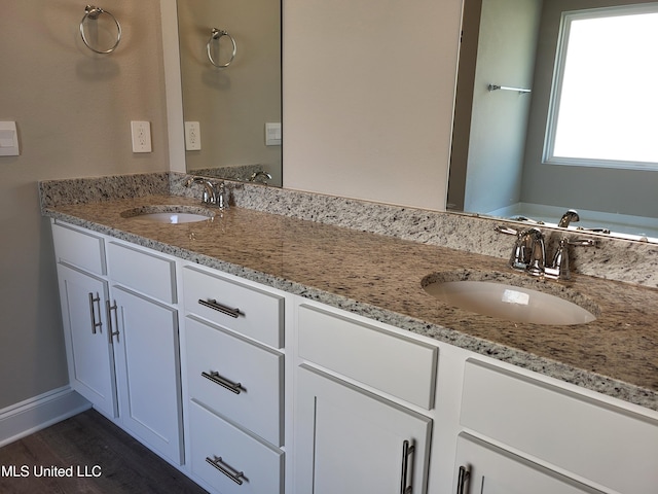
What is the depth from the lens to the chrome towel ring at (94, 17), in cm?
196.4
